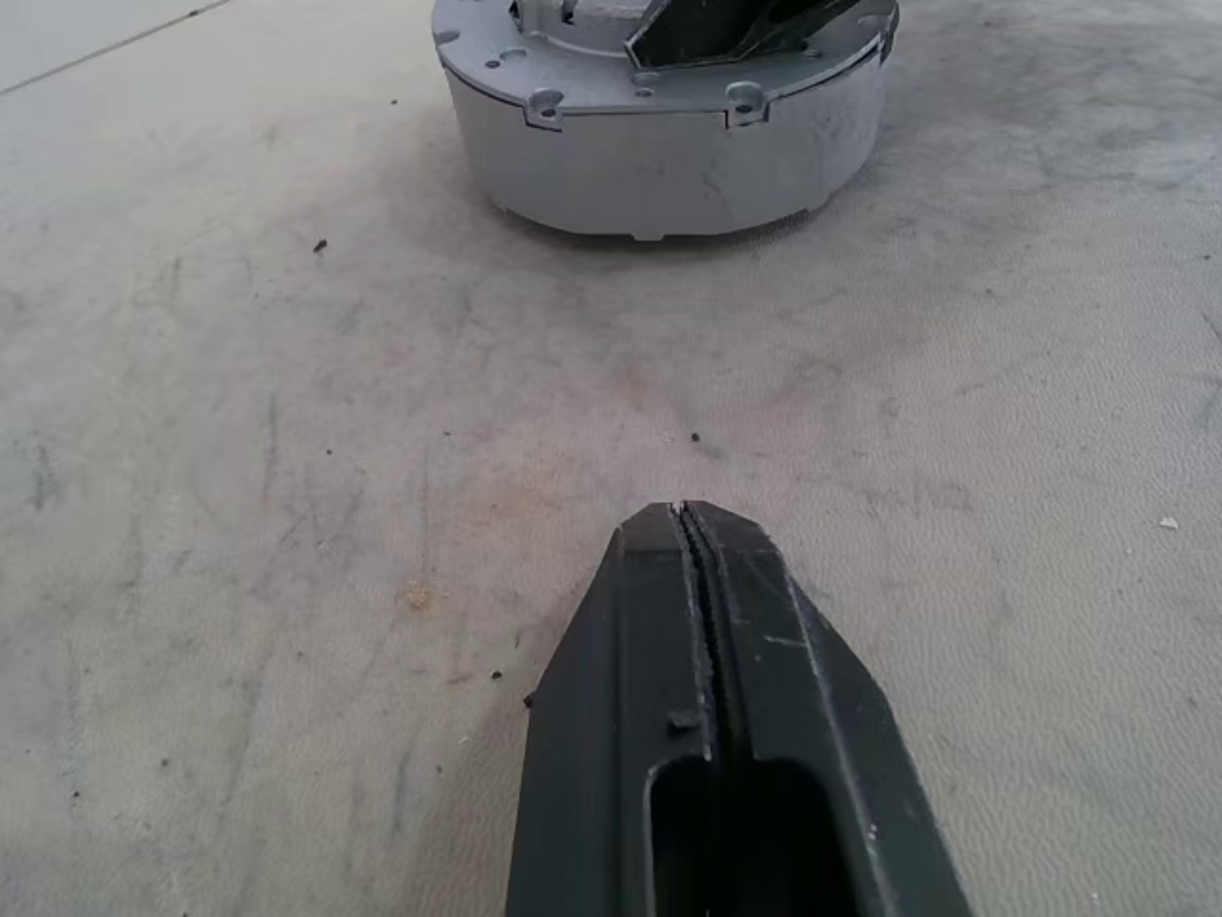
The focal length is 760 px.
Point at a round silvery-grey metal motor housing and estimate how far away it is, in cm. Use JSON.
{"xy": [659, 134], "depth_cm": 11.9}
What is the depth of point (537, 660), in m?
0.086
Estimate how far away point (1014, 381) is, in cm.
10.9
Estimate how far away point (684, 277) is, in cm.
12.9
